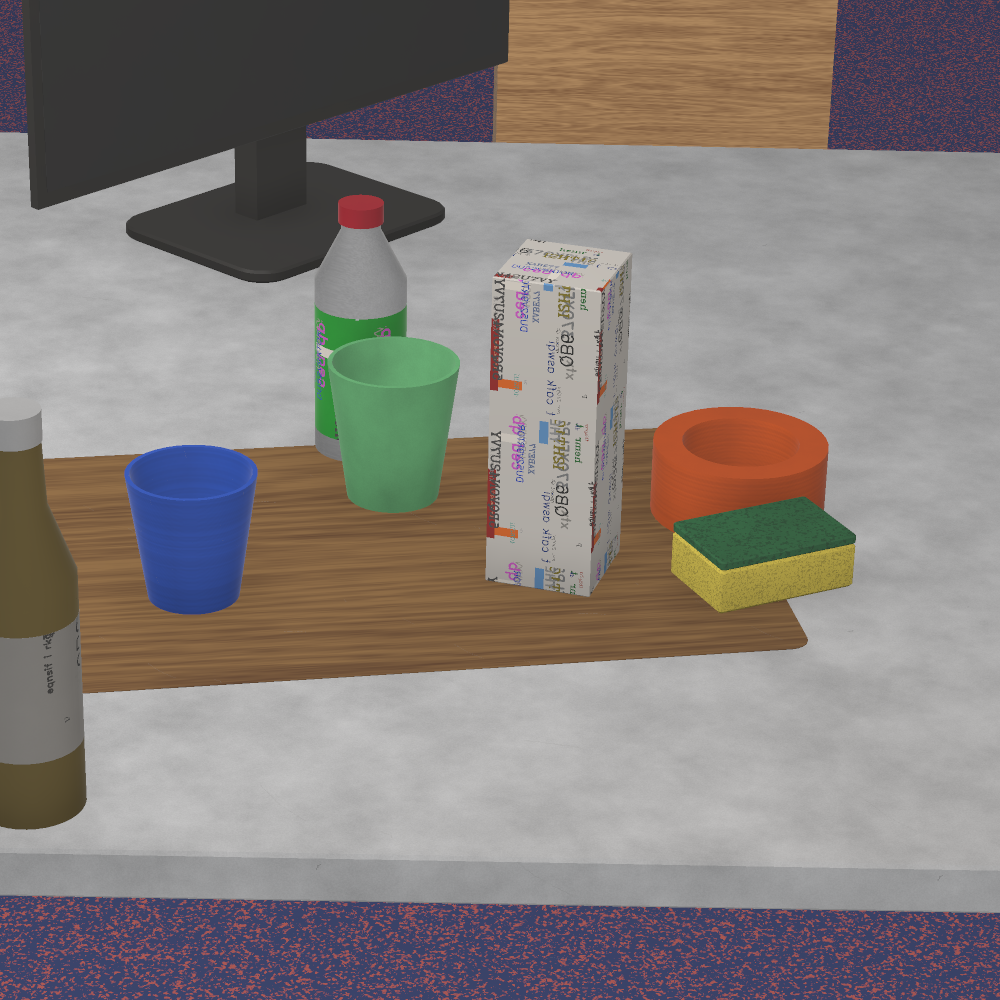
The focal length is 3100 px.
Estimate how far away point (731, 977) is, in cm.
295.3
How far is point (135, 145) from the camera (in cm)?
232.5
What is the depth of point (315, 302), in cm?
205.3
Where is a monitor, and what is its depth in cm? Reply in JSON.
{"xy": [243, 95], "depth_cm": 239.5}
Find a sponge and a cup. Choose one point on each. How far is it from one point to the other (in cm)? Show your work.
Sponge: pixel (763, 554), depth ≈ 188.6 cm
Cup: pixel (393, 419), depth ≈ 197.0 cm
Gap across the image ≈ 24.3 cm
Depth gap = 197.0 - 188.6 = 8.4 cm
Total distance = √(gap across the image² + depth gap²) = √(24.3² + 8.4²) = 25.7 cm
